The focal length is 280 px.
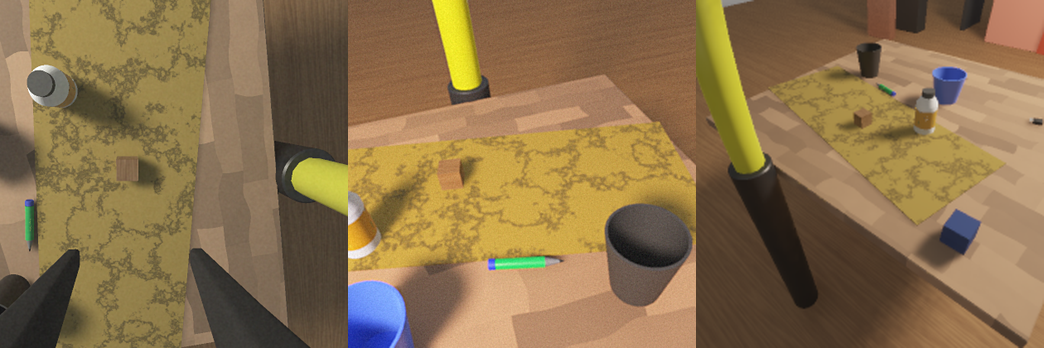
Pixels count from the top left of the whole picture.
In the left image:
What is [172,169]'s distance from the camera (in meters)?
0.461

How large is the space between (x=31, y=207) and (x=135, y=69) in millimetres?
276

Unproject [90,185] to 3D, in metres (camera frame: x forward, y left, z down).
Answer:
(0.445, 0.140, 0.019)

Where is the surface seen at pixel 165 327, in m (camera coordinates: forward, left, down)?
(0.523, 0.020, 0.285)

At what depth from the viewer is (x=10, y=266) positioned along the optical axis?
0.454 m

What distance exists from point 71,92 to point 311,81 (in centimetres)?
101.7

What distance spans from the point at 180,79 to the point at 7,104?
27.0cm

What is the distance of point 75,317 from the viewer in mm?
491

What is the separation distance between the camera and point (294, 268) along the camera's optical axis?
1291 millimetres

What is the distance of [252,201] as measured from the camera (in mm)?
498

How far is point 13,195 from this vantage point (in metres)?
0.430

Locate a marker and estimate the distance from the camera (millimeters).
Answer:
(29,222), 430 millimeters

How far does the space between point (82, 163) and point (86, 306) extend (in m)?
0.264

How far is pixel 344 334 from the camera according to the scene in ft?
4.612

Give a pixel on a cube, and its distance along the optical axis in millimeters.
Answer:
(127,168), 415 millimeters

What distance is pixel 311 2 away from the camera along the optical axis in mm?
1065

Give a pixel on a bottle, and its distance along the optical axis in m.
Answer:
(51, 87), 0.311 m
